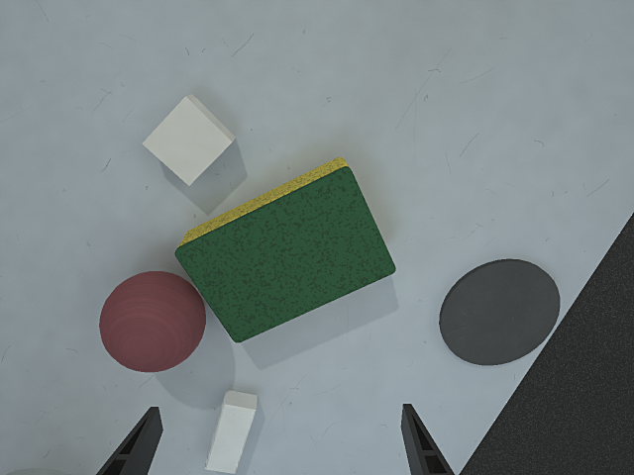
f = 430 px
Say the depth of the sponge at 286,251. Tell me briefly.
Answer: Close to 9.5 inches.
What's the distance between the block at 189,140 and the sponge at 286,251? Answer in a sentence.
Answer: That's roughly 3.2 inches.
Find the distance between the coaster at 499,312 and the camera. Tell me briefly.
Answer: Depth: 11.9 inches.
Is it the case that the ball at 153,322 lies farther from the camera than the spot at 522,306?
Answer: no
